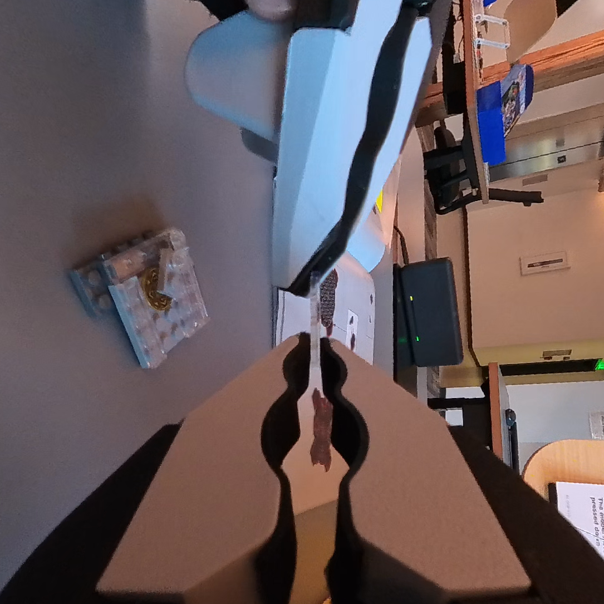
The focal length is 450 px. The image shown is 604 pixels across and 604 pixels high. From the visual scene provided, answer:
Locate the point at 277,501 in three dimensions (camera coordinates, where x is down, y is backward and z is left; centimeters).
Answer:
(3.5, -7.3, 0.4)

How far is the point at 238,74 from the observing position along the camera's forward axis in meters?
0.144

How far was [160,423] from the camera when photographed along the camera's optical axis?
17.0 cm

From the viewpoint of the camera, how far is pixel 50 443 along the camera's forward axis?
0.429 ft

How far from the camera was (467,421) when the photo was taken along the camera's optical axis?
1.634 metres

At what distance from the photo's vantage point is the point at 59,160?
6.08 inches

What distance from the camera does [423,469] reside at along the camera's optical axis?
79 millimetres

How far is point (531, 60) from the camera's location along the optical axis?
3.175 m

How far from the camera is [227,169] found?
0.788 feet

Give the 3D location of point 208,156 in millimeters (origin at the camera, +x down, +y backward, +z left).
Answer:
(-64, -229, 43)

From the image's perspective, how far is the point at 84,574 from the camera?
62 mm
